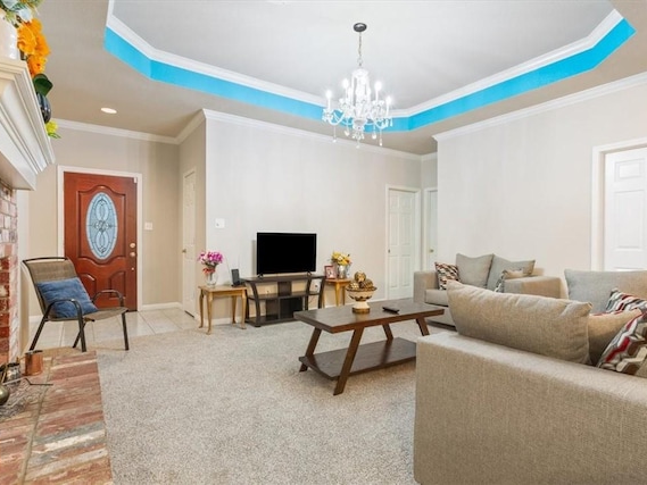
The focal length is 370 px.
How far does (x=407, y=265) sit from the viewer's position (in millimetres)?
6690

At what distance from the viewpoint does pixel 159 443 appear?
1.96 metres

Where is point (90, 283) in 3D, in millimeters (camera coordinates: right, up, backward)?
(-3215, -565, -5164)

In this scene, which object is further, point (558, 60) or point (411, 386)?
point (558, 60)

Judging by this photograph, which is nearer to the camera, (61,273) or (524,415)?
(524,415)

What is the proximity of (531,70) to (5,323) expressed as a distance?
16.0ft

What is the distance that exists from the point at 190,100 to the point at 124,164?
1.86m

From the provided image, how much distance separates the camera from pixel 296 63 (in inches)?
150

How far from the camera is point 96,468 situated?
1.09 metres

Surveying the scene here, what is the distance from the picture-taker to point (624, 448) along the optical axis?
3.22 ft

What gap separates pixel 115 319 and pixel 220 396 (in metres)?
3.13

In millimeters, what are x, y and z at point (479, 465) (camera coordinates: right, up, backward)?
(563, -805, -1331)

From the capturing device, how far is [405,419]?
86.1 inches

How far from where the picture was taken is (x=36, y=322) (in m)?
4.77

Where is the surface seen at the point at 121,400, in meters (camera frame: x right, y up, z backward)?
(-1.33, -1.04, -2.46)

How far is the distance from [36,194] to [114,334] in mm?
2262

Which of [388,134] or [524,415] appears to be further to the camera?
[388,134]

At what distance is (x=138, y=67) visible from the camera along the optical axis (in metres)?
3.46

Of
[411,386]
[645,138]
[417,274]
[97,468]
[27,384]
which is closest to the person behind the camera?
[97,468]

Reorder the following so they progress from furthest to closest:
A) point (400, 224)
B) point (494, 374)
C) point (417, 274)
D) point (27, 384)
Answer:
point (400, 224) → point (417, 274) → point (27, 384) → point (494, 374)

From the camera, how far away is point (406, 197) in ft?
21.9

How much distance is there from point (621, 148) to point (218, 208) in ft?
14.6

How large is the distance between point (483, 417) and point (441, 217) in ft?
14.9
